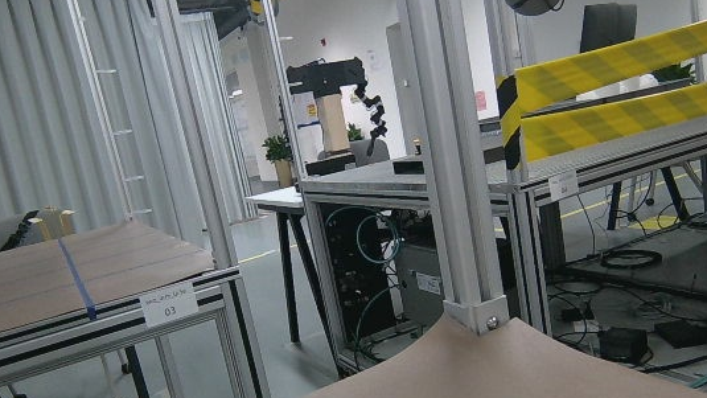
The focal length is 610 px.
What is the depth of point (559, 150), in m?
1.362
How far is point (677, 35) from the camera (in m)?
1.506
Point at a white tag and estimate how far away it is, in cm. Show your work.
Position in the image: (171, 307)
Edges: (143, 311), (195, 295)
Size in the image = sqrt((195 - 143)^2 + (311 - 295)^2) = 54 px
Actual size ≈ 8.1 cm
Depth = focal length * actual size / size in the image = 610 * 8.1 / 54 = 91.5 cm
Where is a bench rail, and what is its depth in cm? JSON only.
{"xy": [65, 344], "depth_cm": 88.5}
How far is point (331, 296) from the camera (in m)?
2.449
